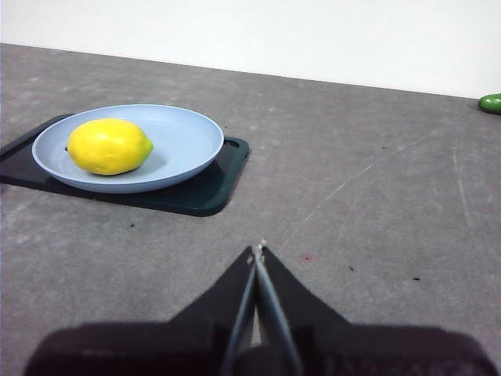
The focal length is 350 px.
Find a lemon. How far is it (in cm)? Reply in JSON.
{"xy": [105, 146], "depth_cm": 34.3}
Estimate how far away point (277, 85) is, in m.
0.703
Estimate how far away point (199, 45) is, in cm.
75.6
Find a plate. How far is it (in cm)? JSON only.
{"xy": [186, 139], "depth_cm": 44.8}
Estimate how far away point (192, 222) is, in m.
0.336
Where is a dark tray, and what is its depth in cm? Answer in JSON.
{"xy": [200, 196], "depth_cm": 36.1}
